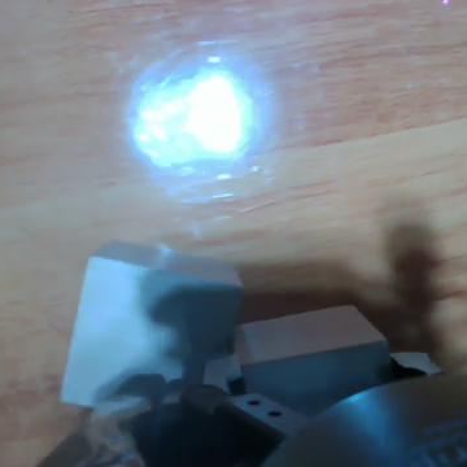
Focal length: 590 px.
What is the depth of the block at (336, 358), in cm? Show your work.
True span ≈ 4.2 cm
Edges: (245, 376), (388, 349)
Apparent span = √((388 - 245)² + (376 - 349)²) = 146 px
Distance from the camera = focal length · true span / apparent span = 590 · 4.2 / 146 = 17.0 cm
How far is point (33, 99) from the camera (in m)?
0.275
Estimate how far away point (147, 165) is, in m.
0.279
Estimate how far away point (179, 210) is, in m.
0.281
